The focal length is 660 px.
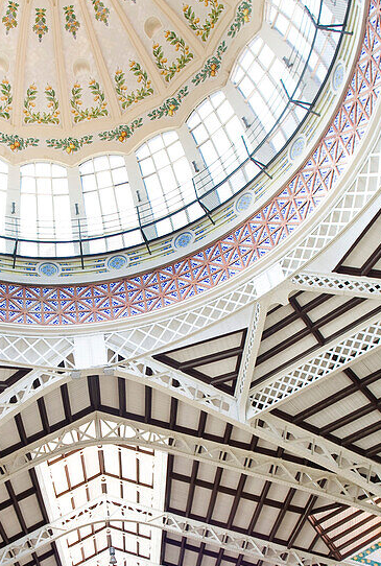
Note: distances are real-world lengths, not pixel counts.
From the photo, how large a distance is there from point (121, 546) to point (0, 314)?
18005 mm

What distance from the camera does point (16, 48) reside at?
23.7 metres

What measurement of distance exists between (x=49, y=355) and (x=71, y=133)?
356 inches

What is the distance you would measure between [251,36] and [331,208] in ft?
25.2

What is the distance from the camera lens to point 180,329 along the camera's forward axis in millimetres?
17627

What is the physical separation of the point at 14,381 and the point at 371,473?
1089 centimetres

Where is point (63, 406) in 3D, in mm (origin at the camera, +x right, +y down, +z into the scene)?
(-4033, 3912, 20241)

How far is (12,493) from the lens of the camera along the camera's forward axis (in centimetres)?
2242

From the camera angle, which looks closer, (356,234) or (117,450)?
(356,234)

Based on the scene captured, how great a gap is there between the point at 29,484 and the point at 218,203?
1206cm

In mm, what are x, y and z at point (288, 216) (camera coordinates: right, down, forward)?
(2367, -1540, 16984)

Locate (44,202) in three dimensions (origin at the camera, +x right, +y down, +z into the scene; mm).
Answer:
(-4765, -2570, 21647)

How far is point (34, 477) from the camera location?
74.2 ft

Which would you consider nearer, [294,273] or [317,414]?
[294,273]

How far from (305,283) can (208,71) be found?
375 inches

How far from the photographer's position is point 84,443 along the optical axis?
19.4 metres

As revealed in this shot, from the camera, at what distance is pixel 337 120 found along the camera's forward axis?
52.3 feet

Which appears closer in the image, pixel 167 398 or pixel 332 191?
pixel 332 191

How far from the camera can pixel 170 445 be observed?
20.5 meters

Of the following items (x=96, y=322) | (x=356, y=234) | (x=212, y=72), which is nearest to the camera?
(x=356, y=234)

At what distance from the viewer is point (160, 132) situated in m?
22.6

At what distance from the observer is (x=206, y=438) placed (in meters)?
20.6

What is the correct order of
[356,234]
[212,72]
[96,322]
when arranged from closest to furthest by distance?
[356,234]
[96,322]
[212,72]
